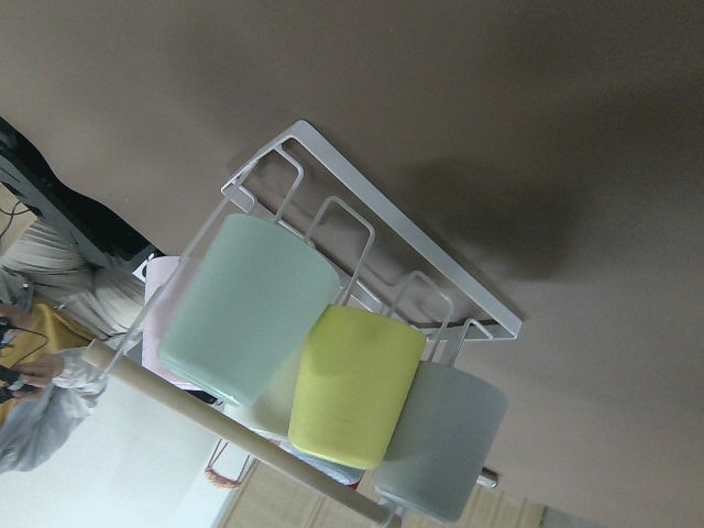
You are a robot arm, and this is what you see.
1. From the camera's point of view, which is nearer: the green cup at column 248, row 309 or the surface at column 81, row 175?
the green cup at column 248, row 309
